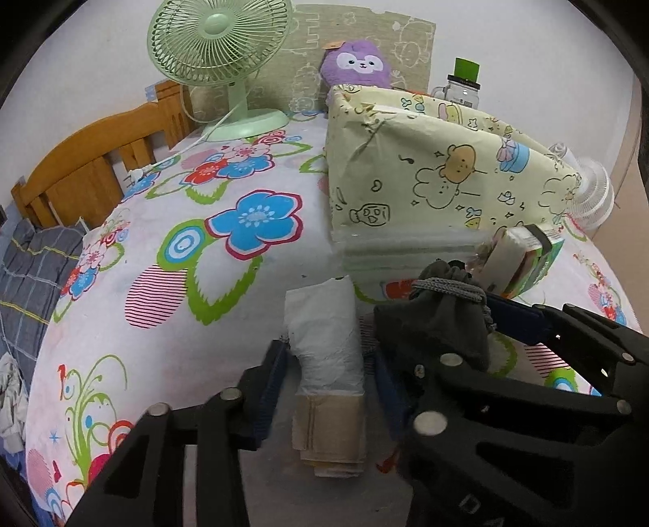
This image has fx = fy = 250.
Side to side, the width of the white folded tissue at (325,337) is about 28 mm.
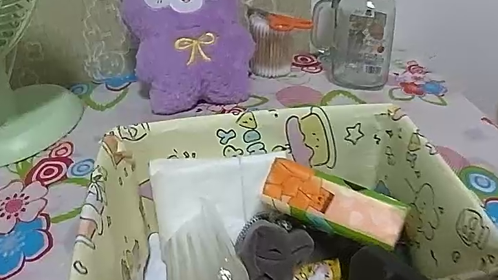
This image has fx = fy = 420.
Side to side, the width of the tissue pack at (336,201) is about 25 mm.
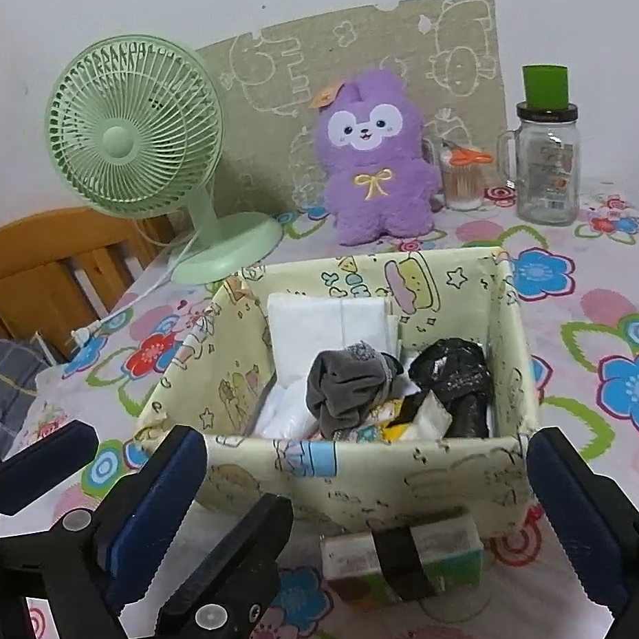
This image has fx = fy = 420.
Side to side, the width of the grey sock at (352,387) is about 56 mm.
